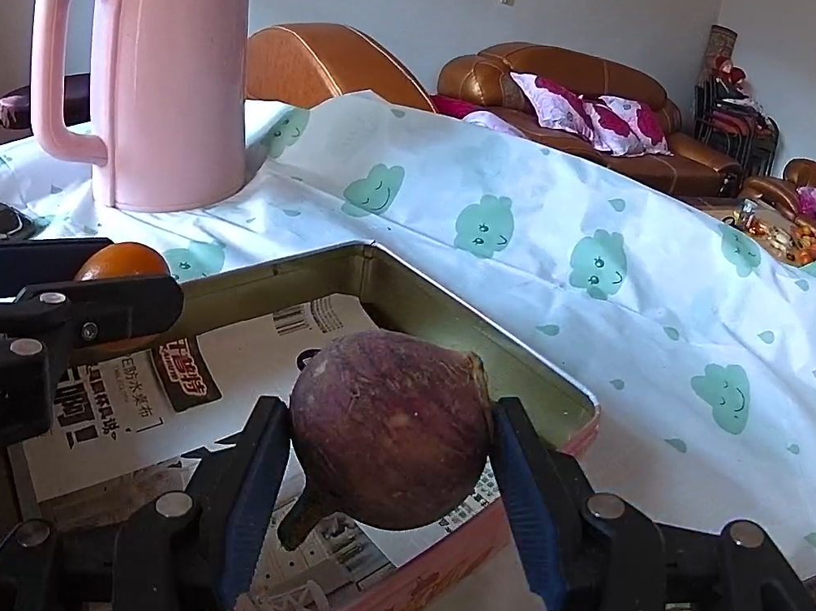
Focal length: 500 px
> If the round purple fruit at pixel (x=389, y=444) is dragged toward the orange at pixel (x=123, y=262), which side of the round purple fruit at pixel (x=389, y=444) trails, left or right?
[A] right
[B] left
A
> With +z pointing forward from the camera, does the round purple fruit at pixel (x=389, y=444) have the lesser z coordinate compared with the orange at pixel (x=123, y=262)?
[A] no
[B] yes
B
> Imagine arms parked at each side of the frame. Which arm, right or left, would need to stretch less to reach the orange at pixel (x=123, y=262)?
[A] left
[B] right
A
> After turning the picture upside down, would the round purple fruit at pixel (x=389, y=444) end up nearer the top edge than the orange at pixel (x=123, y=262)?
[A] no
[B] yes
B
> Making a collage where they overlap and the real depth order is kept, which of the round purple fruit at pixel (x=389, y=444) or the orange at pixel (x=123, y=262) goes behind?
[A] the round purple fruit
[B] the orange
B
